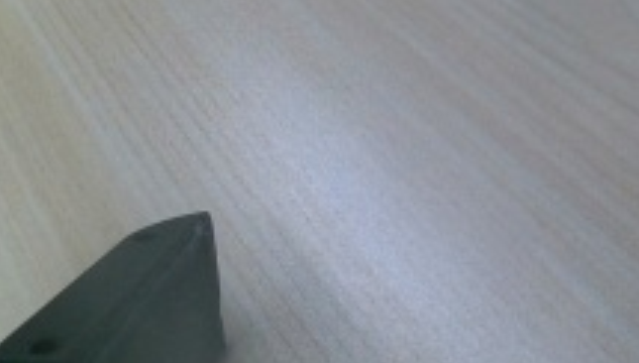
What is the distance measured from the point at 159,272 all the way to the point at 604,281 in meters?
0.070

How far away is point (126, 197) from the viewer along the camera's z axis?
123 mm

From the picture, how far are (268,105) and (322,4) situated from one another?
2.8cm

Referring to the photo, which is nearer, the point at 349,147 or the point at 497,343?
the point at 497,343

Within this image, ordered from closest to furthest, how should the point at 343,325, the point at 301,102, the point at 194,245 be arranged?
the point at 194,245 < the point at 343,325 < the point at 301,102

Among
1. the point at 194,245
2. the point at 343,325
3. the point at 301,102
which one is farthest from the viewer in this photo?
the point at 301,102

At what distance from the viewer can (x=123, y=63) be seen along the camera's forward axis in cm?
13.9

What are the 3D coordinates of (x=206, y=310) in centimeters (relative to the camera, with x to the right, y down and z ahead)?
(-1.4, 1.7, 8.7)

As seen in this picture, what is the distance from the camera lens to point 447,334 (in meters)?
0.101

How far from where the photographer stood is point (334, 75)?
0.429 ft

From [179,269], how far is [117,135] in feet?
0.191

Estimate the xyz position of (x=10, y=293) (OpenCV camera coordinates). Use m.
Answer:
(-0.051, 0.019, 0.117)

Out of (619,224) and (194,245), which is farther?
(619,224)

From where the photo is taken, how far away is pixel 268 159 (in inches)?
4.85

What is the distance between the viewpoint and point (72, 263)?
0.388 ft

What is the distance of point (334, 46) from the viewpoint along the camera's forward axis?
0.135 meters

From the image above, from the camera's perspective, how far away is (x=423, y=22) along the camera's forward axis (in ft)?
0.441

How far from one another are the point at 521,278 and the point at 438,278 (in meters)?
0.014

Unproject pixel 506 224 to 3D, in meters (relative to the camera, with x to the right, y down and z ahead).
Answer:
(0.033, 0.008, 0.109)

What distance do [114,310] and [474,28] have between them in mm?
94

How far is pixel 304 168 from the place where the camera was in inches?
4.77

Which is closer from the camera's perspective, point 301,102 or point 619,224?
point 619,224

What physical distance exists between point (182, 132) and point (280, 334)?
0.045 meters
